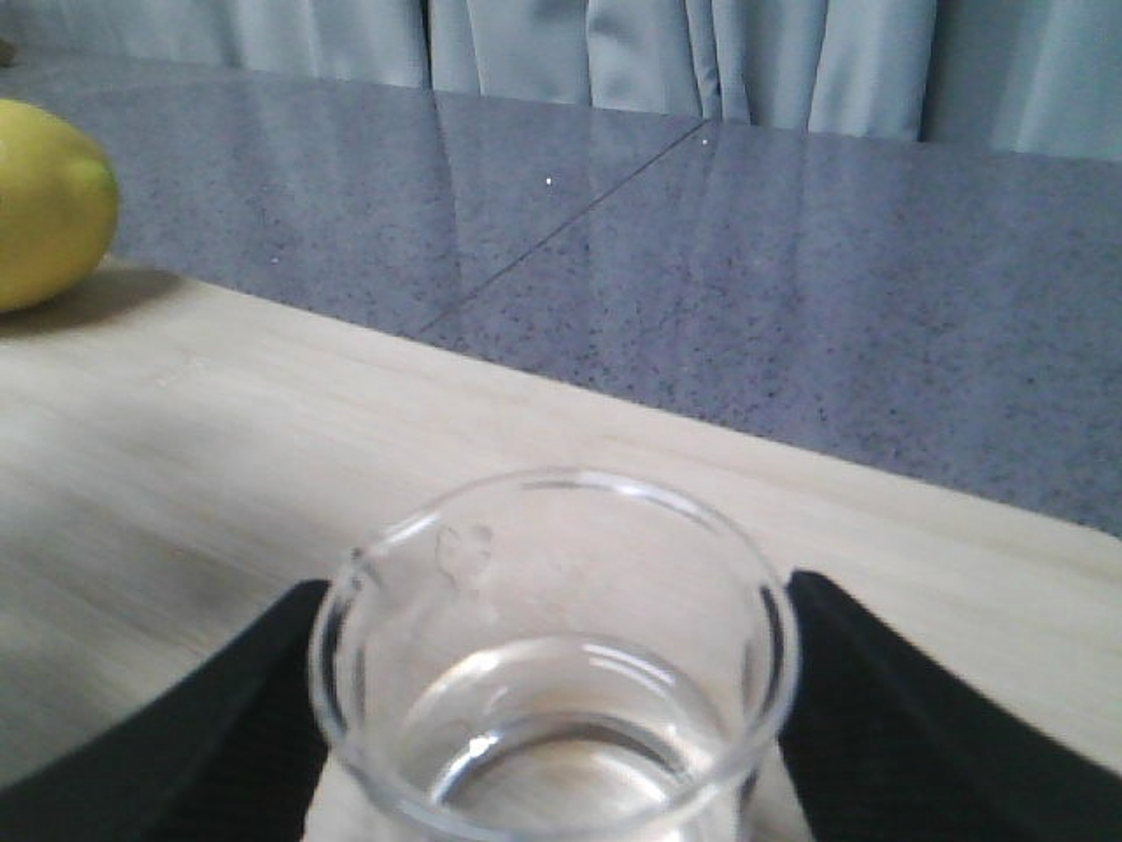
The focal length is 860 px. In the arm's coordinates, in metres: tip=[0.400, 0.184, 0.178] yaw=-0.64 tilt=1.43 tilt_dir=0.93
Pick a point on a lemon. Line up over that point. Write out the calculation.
Lemon: pixel (56, 174)
Going straight down, the gripper lands at: (578, 736)
Error right in the picture ~ -0.147 m
Error up in the picture ~ 0.174 m
Picture right, in the arm's axes = (cos(yaw), sin(yaw)) = (cos(-0.64), sin(-0.64)) = (0.802, -0.597)
Picture up, in the arm's axes = (-sin(yaw), cos(yaw)) = (0.597, 0.802)
Move = error right * picture right + error up * picture up = -0.147 * (0.802, -0.597) + 0.174 * (0.597, 0.802) = (-0.014, 0.227) m
New position = tip + move = (0.400, 0.184) + (-0.014, 0.227) = (0.386, 0.411) m
Length of the move = sqrt((-0.014)**2 + 0.227**2) = 0.227 m
Lined up to begin with (within 0.02 m)? 0.227 >= 0.02, so no
